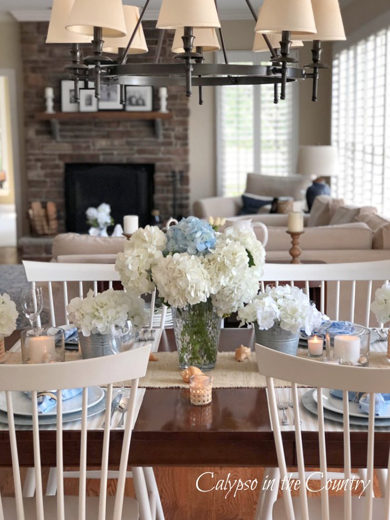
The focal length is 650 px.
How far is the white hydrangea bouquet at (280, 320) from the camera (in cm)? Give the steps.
Edges: (253, 299), (296, 354)
Real span ≈ 19.6 cm
Span in pixels = √((296 − 253)² + (354 − 299)²) = 70 px
Depth = focal length × real span ÷ span in pixels = 650 × 19.6 ÷ 70 = 182.0 cm
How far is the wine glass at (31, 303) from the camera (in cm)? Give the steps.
Edges: (29, 284), (35, 327)
Real span ≈ 13.8 cm
Span in pixels = √((35 − 29)² + (327 − 284)²) = 43 px
Depth = focal length × real span ÷ span in pixels = 650 × 13.8 ÷ 43 = 208.6 cm
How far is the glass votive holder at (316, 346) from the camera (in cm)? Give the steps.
Edges: (315, 334), (315, 357)
Real span ≈ 6.7 cm
Span in pixels = 357 − 334 = 23 px
Depth = focal length × real span ÷ span in pixels = 650 × 6.7 ÷ 23 = 189.3 cm
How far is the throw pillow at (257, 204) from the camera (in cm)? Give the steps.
Edges: (241, 200), (273, 200)
Real span ≈ 37.4 cm
Span in pixels = 273 − 241 = 32 px
Depth = focal length × real span ÷ span in pixels = 650 × 37.4 ÷ 32 = 759.7 cm
